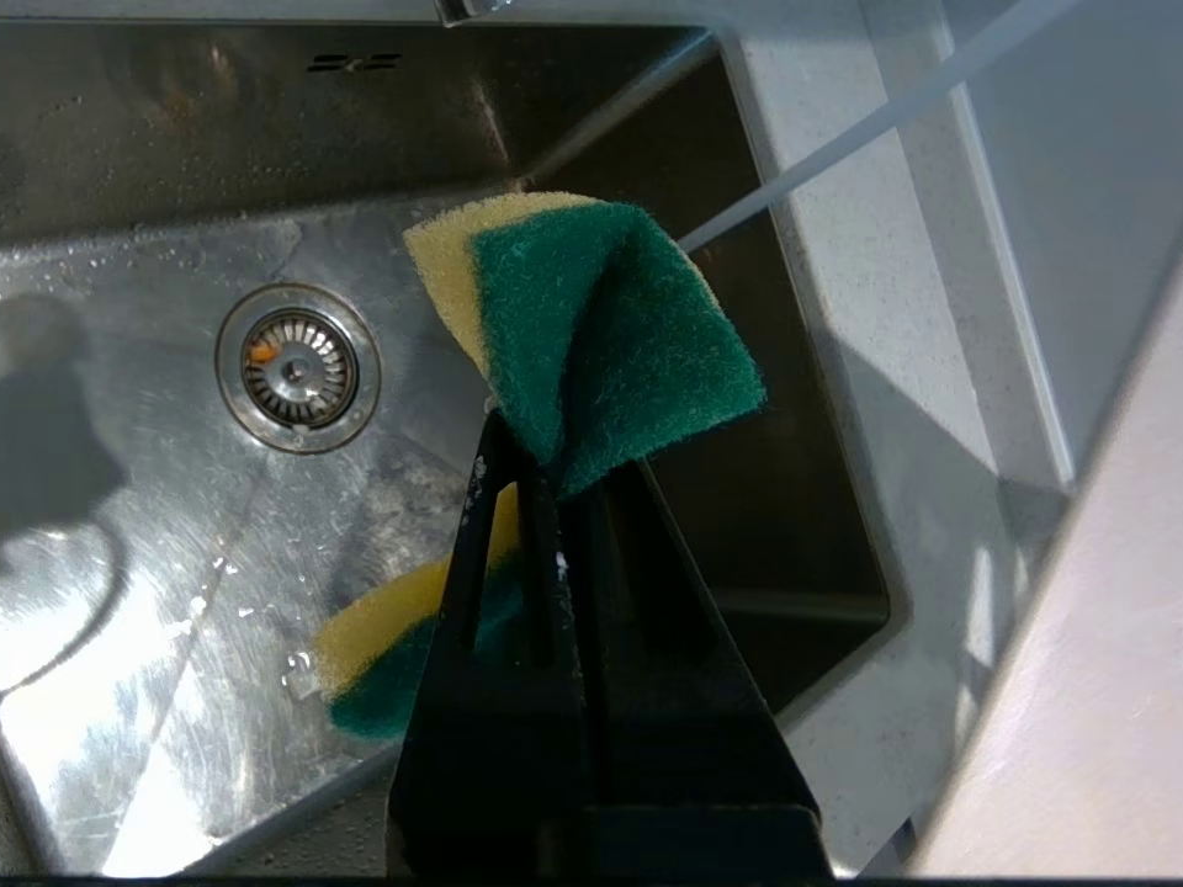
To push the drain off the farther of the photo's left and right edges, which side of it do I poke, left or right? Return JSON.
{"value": "left"}

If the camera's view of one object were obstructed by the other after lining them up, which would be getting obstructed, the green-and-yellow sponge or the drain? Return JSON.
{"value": "the drain"}

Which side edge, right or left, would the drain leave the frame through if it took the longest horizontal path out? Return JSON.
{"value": "right"}

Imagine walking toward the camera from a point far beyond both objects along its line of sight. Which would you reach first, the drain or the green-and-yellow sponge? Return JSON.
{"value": "the drain"}

